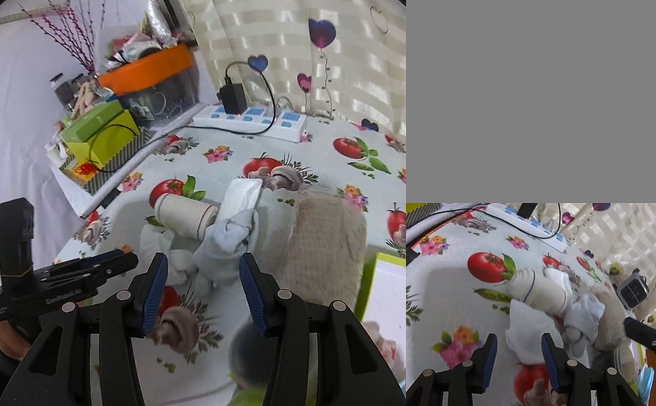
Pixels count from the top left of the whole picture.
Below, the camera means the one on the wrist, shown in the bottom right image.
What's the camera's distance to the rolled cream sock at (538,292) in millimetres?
167
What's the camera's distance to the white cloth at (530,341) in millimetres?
139
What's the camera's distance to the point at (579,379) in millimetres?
65
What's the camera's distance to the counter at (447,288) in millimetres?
149
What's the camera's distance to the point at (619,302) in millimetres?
244
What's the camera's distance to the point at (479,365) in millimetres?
75
